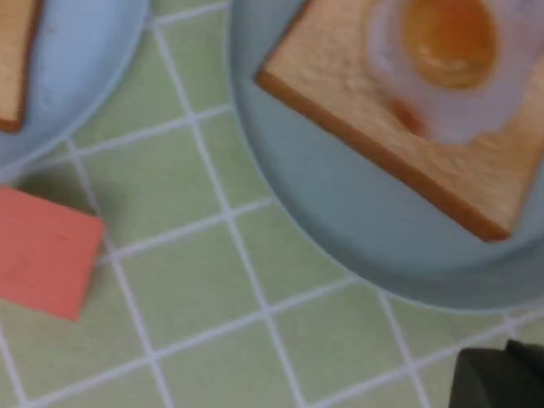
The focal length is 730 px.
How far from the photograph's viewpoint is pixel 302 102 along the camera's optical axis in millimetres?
282

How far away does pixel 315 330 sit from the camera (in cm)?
28.4

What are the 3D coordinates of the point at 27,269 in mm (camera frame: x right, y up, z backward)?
(-77, -21, -226)

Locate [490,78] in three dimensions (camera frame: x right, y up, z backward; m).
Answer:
(0.084, 0.048, -0.290)

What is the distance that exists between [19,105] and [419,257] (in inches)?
6.51

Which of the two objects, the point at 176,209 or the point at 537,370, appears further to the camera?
the point at 176,209

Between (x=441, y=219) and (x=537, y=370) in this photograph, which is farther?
(x=441, y=219)

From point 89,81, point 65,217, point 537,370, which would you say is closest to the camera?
point 537,370

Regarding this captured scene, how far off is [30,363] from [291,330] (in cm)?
9.8

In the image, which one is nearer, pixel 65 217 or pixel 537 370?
pixel 537 370

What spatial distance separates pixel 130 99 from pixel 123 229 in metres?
0.05

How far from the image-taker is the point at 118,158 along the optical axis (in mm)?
275

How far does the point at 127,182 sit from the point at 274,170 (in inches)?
2.27

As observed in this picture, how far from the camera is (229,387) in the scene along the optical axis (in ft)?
0.89

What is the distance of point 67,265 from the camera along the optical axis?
22.9cm

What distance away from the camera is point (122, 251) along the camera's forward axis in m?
0.27

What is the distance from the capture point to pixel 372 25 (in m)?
0.28

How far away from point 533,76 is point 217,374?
17.1 centimetres

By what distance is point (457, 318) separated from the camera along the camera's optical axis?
301mm

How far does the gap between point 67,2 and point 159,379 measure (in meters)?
0.15

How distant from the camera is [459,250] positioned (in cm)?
30.5

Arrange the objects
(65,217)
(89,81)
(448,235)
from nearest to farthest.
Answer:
(65,217) → (89,81) → (448,235)

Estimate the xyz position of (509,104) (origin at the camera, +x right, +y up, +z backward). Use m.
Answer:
(0.093, 0.039, -0.295)
